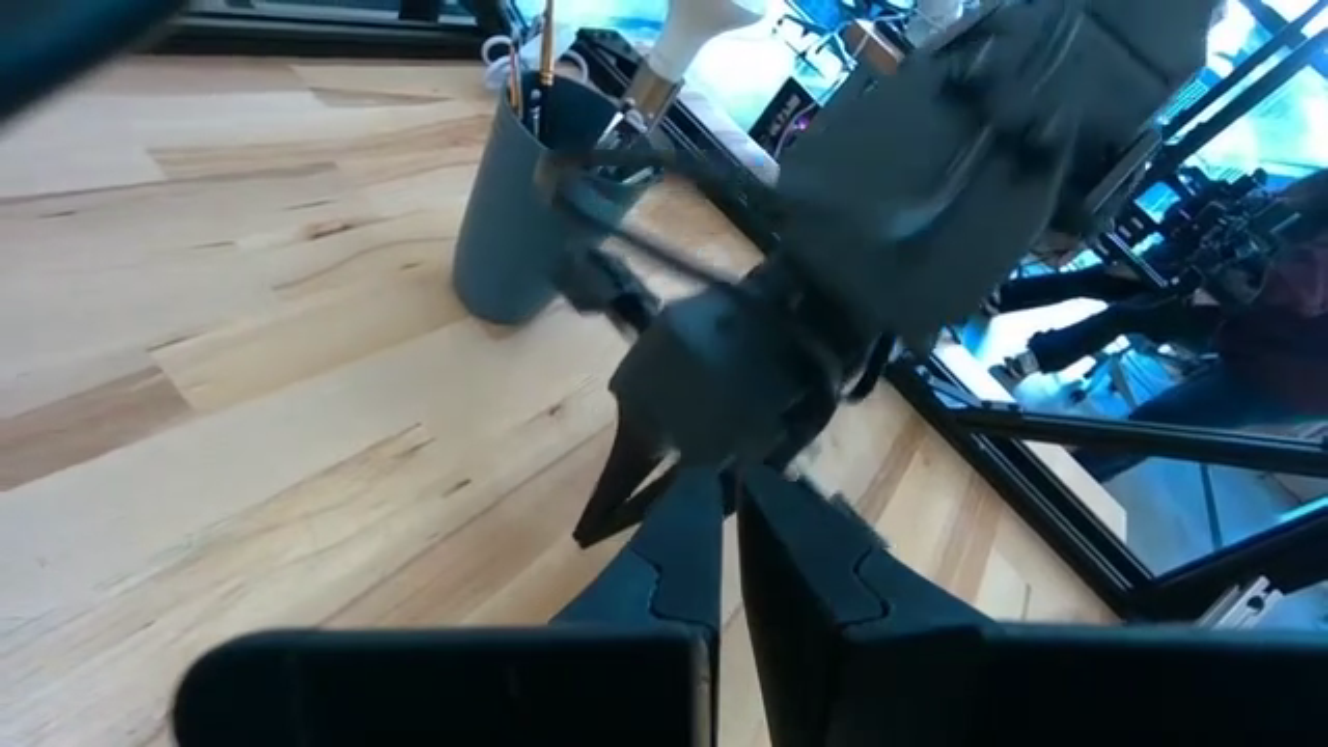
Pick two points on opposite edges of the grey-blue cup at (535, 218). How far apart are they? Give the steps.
Real size ~ 13.6 cm
Edge pixels: (504, 324), (576, 83)
Size in the image = sqrt((576 - 504)**2 + (324 - 83)**2) = 252 px
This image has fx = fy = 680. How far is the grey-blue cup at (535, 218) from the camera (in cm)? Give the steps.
Depth = focal length * real size / size in the image = 680 * 13.6 / 252 = 36.7 cm
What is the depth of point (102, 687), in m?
0.210
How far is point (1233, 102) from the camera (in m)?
2.205
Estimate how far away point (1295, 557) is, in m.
0.491
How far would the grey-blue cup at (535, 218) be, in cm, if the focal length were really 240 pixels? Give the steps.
Depth = focal length * real size / size in the image = 240 * 13.6 / 252 = 13.0 cm
